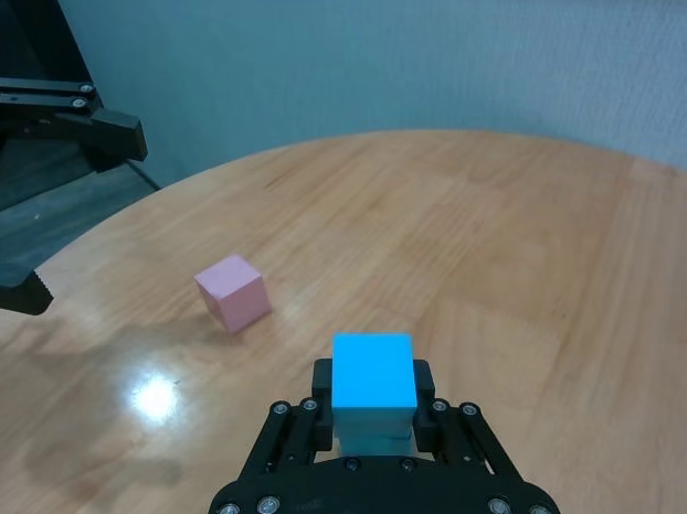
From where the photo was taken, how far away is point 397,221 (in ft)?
1.122

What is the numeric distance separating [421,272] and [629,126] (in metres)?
0.251

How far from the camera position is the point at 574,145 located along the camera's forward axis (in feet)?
1.353

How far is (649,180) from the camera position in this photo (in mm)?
355

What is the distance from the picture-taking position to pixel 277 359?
0.247 meters

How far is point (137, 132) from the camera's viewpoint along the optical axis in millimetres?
179

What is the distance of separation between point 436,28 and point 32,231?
1.867 m

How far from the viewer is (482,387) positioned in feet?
0.729

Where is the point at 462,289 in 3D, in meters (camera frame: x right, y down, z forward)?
(0.076, 0.021, 0.278)

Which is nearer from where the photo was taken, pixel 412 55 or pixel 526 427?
pixel 526 427

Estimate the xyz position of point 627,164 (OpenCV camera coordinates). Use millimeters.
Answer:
(248, -80, 377)

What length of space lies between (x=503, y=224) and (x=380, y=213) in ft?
0.308

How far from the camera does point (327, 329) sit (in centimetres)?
26.2

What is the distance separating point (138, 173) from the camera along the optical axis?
203.3cm

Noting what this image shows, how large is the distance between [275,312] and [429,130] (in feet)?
0.939

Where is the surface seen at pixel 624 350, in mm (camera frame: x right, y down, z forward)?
(151, 50, 232)

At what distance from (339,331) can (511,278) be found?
11.8 cm

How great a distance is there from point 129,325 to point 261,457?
0.196 metres

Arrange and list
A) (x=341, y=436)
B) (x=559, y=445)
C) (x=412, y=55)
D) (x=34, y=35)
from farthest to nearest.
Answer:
(x=34, y=35), (x=412, y=55), (x=559, y=445), (x=341, y=436)

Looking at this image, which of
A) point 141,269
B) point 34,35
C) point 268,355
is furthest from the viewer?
point 34,35

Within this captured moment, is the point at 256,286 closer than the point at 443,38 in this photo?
Yes

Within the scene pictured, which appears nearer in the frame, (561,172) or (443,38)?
(561,172)

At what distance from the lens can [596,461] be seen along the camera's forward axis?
0.189m
